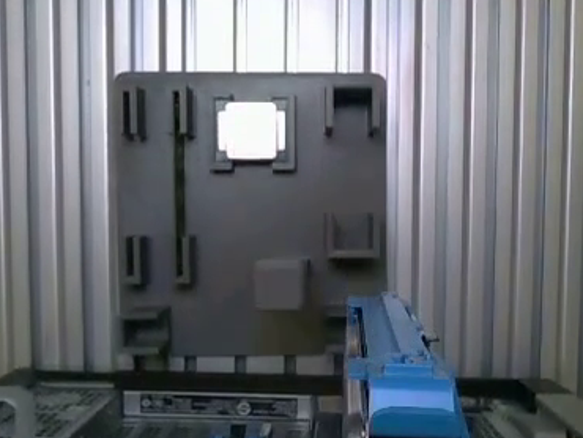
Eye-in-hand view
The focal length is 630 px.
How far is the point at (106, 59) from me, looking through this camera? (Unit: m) 0.498
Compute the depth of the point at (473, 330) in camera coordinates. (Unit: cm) 48.4
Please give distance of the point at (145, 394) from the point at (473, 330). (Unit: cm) 26.0
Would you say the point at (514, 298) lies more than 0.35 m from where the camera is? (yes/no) Yes.
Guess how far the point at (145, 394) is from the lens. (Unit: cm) 47.6
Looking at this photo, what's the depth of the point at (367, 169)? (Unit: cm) 48.5
